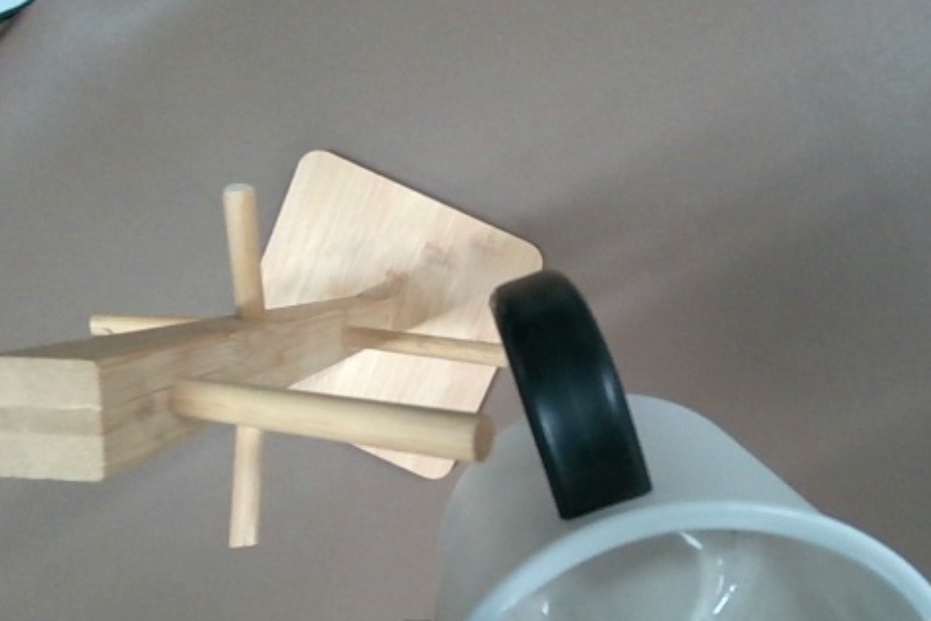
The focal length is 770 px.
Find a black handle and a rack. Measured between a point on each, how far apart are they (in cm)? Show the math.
Black handle: pixel (569, 397), depth ≈ 11.5 cm
Rack: pixel (105, 407), depth ≈ 15.1 cm
Difference across the image ≈ 8.8 cm
Depth difference = 15.1 - 11.5 = 3.6 cm
Straight-line distance = √(difference across the image² + depth difference²) = √(8.8² + 3.6²) = 9.5 cm
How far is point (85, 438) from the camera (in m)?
0.150
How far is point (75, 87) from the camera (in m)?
0.474
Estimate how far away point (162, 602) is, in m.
0.531
